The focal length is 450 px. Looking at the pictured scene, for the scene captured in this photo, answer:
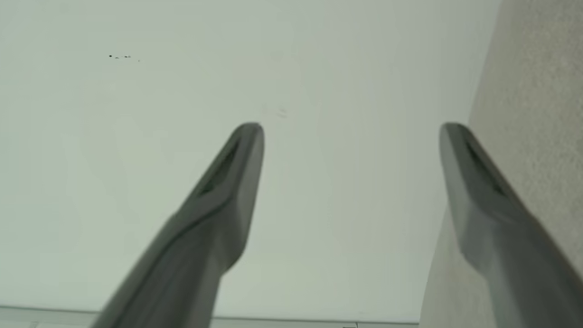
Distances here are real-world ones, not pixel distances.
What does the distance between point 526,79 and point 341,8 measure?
35.5 centimetres

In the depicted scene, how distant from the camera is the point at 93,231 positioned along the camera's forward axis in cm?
103.9

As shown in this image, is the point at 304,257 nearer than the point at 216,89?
No

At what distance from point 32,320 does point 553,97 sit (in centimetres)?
127.6

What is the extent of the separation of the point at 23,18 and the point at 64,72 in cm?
10.1

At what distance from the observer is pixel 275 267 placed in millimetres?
1056

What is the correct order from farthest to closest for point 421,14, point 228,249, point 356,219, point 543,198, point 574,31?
point 356,219 > point 421,14 > point 543,198 > point 574,31 > point 228,249

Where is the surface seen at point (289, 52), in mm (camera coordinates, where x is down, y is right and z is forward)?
(-172, -3, 669)

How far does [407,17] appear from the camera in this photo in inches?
23.61

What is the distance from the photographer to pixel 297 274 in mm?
1061

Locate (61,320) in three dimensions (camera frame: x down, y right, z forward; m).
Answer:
(0.372, -0.548, 1.166)

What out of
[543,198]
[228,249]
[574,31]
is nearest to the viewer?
[228,249]

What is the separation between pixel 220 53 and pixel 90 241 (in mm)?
611

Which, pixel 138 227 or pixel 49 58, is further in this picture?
pixel 138 227

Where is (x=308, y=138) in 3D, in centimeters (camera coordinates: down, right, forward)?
(-4.6, 3.0, 78.0)

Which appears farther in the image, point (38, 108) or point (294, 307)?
point (294, 307)

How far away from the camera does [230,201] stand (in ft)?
0.294

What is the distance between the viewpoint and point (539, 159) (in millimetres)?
281

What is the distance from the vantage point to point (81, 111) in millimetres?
808

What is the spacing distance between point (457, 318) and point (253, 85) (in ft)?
1.485

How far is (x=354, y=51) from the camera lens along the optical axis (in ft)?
2.130

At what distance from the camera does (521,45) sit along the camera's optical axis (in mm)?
316

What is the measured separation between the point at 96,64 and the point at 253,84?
25.6 cm
